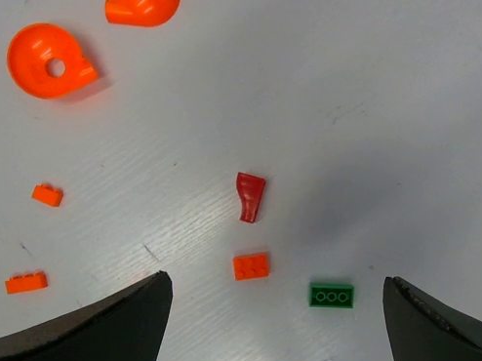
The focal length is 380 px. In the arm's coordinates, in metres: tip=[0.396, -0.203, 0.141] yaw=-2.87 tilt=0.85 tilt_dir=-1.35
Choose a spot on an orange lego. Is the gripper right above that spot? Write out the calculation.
Orange lego: pixel (250, 267)
Where the gripper would land: (276, 254)
Gap right in the image ≈ -0.018 m
Gap up in the image ≈ -0.009 m
Image right, in the arm's axes = (cos(yaw), sin(yaw)) = (cos(-2.87), sin(-2.87)) = (-0.963, -0.268)
Image up, in the arm's axes = (-sin(yaw), cos(yaw)) = (0.268, -0.963)
Move = gap right * image right + gap up * image up = -0.018 * (-0.963, -0.268) + (-0.009) * (0.268, -0.963) = (0.015, 0.013) m
New position = tip + move = (0.396, -0.203) + (0.015, 0.013) = (0.411, -0.190) m
Distance to move = sqrt(0.015^2 + 0.013^2) = 0.01985 m
Lined up (within 0.02 m)? 0.01985 < 0.02, so yes
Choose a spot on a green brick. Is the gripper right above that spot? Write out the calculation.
Green brick: pixel (324, 295)
Where the gripper would land: (276, 254)
Gap right in the image ≈ 0.035 m
Gap up in the image ≈ -0.028 m
Image right, in the arm's axes = (cos(yaw), sin(yaw)) = (cos(-2.87), sin(-2.87)) = (-0.963, -0.268)
Image up, in the arm's axes = (-sin(yaw), cos(yaw)) = (0.268, -0.963)
Move = gap right * image right + gap up * image up = 0.035 * (-0.963, -0.268) + (-0.028) * (0.268, -0.963) = (-0.041, 0.018) m
New position = tip + move = (0.396, -0.203) + (-0.041, 0.018) = (0.355, -0.185) m
Distance to move = sqrt((-0.041)^2 + 0.018^2) = 0.045 m
Lined up (within 0.02 m)? 0.045 >= 0.02, so no
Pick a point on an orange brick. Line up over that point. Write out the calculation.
Orange brick: pixel (46, 194)
Where the gripper would land: (276, 254)
Gap right in the image ≈ -0.160 m
Gap up in the image ≈ 0.041 m
Image right, in the arm's axes = (cos(yaw), sin(yaw)) = (cos(-2.87), sin(-2.87)) = (-0.963, -0.268)
Image up, in the arm's axes = (-sin(yaw), cos(yaw)) = (0.268, -0.963)
Move = gap right * image right + gap up * image up = -0.160 * (-0.963, -0.268) + 0.041 * (0.268, -0.963) = (0.165, 0.003) m
New position = tip + move = (0.396, -0.203) + (0.165, 0.003) = (0.561, -0.200) m
Distance to move = sqrt(0.165^2 + 0.003^2) = 0.165 m
Lined up already (within 0.02 m)? 0.165 >= 0.02, so no
